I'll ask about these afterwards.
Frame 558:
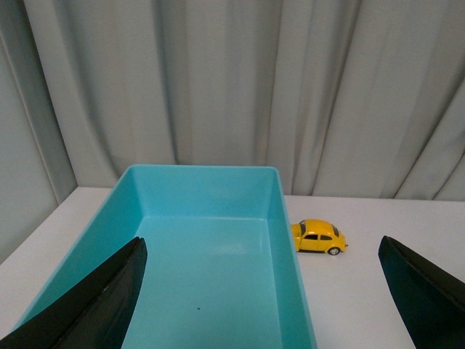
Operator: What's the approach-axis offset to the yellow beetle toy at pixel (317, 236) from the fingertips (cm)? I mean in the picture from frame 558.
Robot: 25.6
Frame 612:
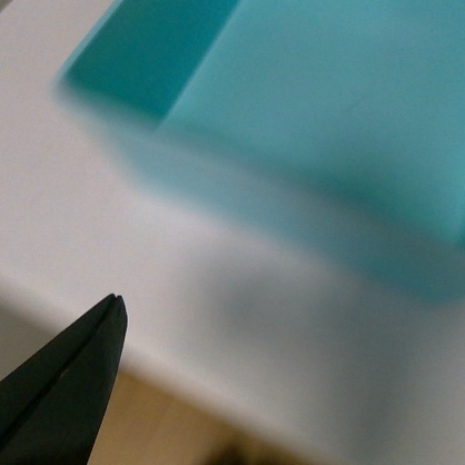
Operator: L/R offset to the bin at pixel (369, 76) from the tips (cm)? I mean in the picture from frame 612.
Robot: right: 7.5
